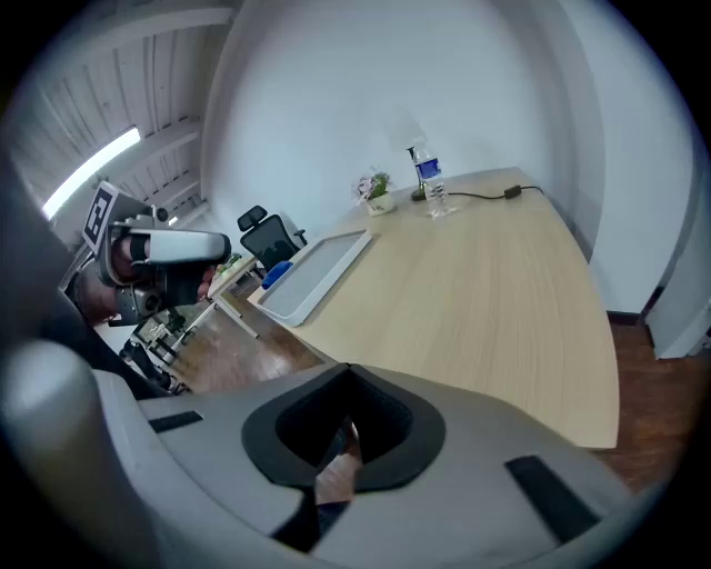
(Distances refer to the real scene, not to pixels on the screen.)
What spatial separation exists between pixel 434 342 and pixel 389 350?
63 millimetres

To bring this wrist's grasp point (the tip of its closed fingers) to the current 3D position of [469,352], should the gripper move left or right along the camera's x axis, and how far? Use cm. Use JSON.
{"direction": "right", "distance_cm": 14.6}

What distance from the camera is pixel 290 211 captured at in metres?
1.743

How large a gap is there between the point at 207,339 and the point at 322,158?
12.296 feet

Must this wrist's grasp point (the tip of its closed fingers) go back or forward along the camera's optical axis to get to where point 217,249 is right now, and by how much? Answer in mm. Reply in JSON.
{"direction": "forward", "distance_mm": 26}

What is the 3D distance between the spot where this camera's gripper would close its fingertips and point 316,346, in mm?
203

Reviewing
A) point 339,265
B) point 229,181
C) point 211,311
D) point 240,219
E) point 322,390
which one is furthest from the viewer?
point 211,311

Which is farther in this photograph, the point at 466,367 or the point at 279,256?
the point at 279,256

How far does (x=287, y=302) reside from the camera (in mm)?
459

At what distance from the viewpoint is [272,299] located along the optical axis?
52.4 cm

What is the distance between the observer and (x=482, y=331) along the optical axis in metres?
0.174

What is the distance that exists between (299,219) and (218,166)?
221.3 centimetres

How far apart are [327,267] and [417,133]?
60.2 cm

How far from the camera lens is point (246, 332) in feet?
7.190

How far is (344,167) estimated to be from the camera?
3.475ft

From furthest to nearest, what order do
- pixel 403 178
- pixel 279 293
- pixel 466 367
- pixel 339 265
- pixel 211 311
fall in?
pixel 211 311, pixel 403 178, pixel 279 293, pixel 339 265, pixel 466 367

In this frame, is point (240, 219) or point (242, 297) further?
point (242, 297)

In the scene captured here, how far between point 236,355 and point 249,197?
2223 mm

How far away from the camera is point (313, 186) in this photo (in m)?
1.330

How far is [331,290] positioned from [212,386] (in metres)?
2.476

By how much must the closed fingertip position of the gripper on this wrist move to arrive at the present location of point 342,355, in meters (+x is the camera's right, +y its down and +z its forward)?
(-0.007, 0.061, 0.144)

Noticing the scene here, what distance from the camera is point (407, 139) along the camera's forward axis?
501 mm

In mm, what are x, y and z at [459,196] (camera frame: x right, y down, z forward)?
(398, -320, 516)

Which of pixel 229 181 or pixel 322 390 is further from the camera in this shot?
pixel 229 181

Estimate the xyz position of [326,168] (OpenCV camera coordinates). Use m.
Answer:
(-0.199, -0.889, 1.149)

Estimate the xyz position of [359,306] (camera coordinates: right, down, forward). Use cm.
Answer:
(1.5, 4.6, 32.4)

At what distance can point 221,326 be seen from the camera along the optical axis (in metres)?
2.764
